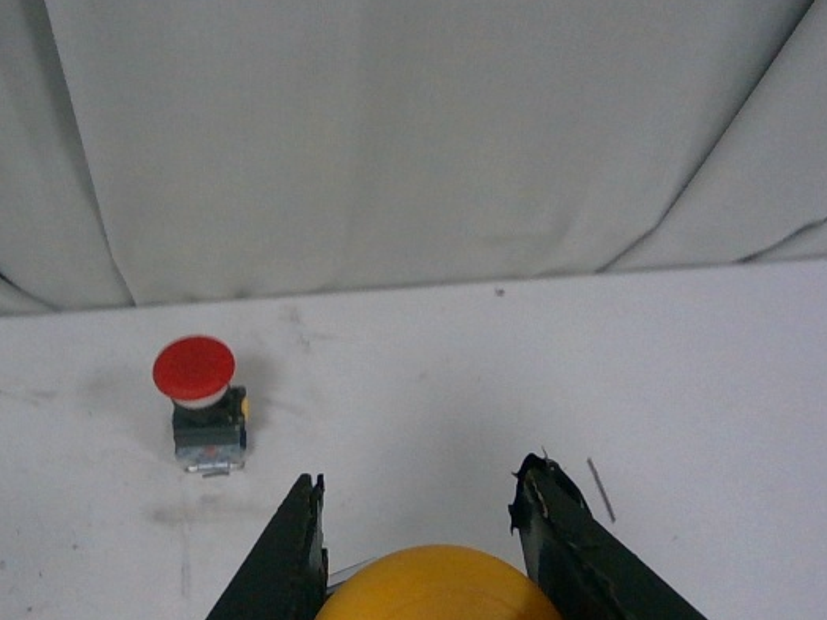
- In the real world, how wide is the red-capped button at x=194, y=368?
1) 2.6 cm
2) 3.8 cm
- 2
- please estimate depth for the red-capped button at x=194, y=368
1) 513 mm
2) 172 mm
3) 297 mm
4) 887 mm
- 3
